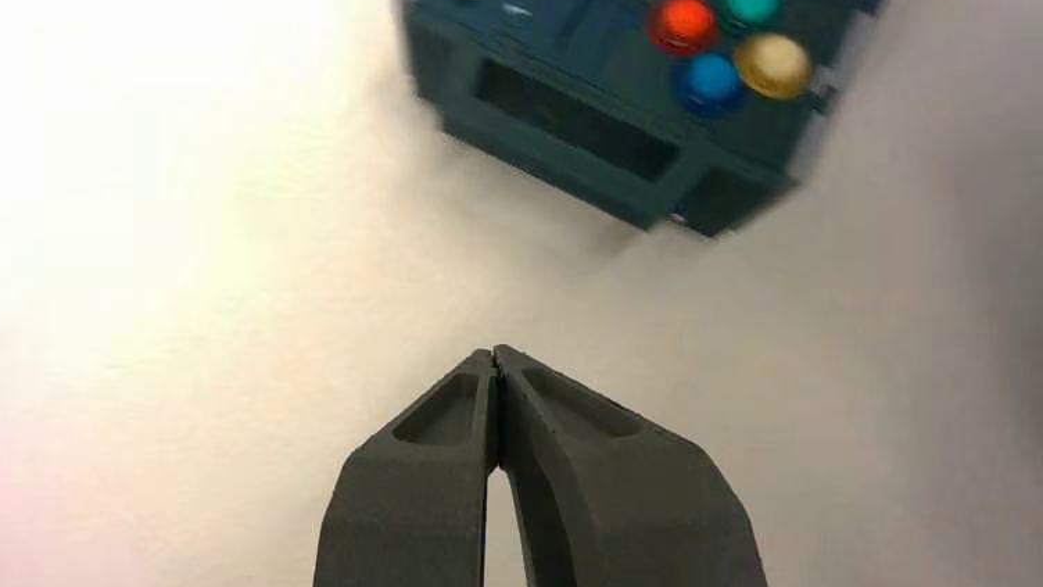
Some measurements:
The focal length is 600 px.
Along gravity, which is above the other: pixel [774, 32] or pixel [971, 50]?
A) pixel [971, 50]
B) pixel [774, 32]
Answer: B)
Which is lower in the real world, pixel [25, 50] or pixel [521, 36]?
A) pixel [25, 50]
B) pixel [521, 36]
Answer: A)
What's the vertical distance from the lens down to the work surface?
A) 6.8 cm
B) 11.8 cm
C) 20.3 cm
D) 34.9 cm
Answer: D)
